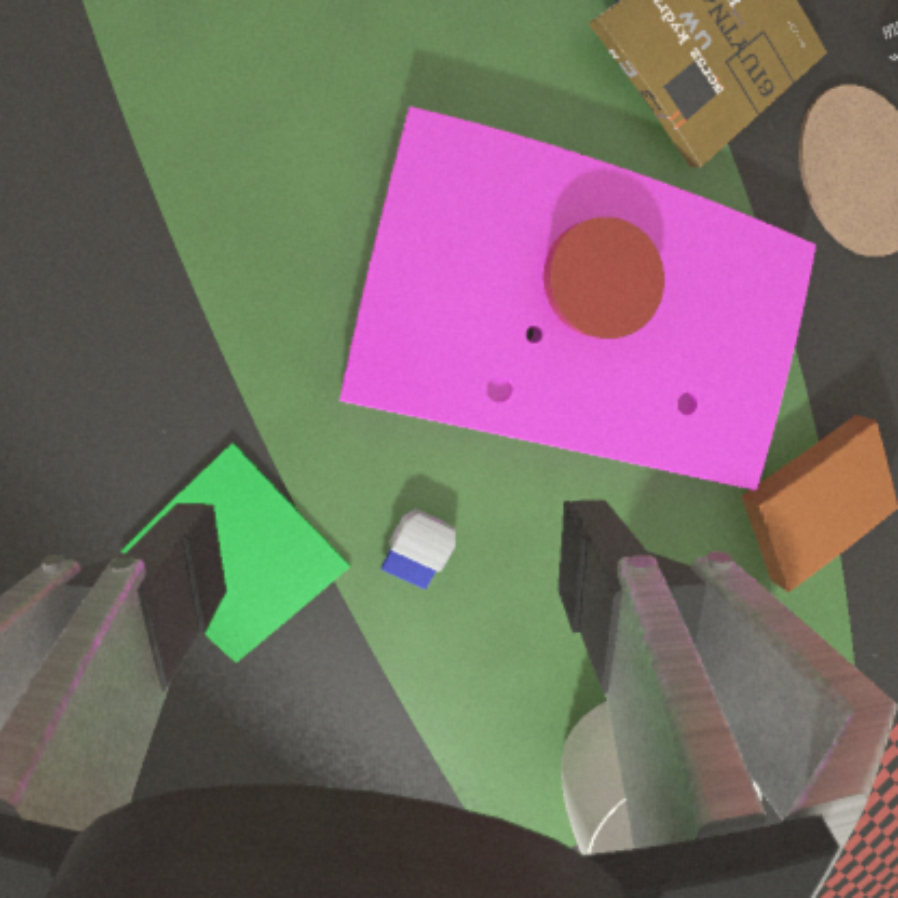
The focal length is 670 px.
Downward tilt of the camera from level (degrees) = 76
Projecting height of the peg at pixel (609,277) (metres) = 0.011
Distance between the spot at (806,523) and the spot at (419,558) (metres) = 0.203
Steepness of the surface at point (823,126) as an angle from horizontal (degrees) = 0
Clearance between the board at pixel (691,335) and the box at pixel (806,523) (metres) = 0.006
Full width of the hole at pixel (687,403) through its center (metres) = 0.011
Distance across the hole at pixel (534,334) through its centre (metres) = 0.008
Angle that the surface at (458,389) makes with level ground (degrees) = 0
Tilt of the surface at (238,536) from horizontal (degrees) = 0
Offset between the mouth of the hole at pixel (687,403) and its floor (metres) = 0.007
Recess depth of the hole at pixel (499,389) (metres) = 0.004
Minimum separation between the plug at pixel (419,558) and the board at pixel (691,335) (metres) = 0.043
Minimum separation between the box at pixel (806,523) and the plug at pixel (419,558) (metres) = 0.153
